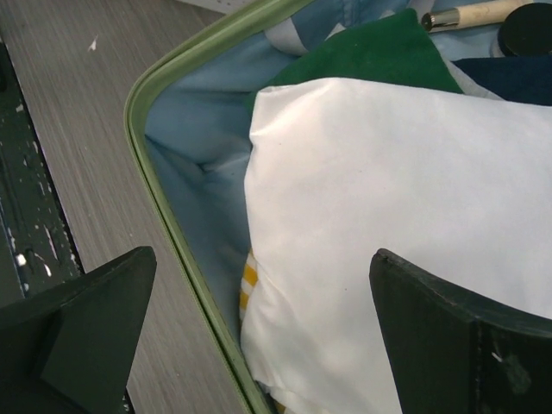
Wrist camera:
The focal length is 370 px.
Considering the black round lid and the white garment seen at (x=452, y=178), which is farther from the gripper's fingertip position? the black round lid
In the camera view, which horizontal direction from the cloth seen at (x=536, y=81) is the gripper in? left
To get the white garment seen at (x=452, y=178) onto the cloth seen at (x=536, y=81), is the required image direction down or up? up
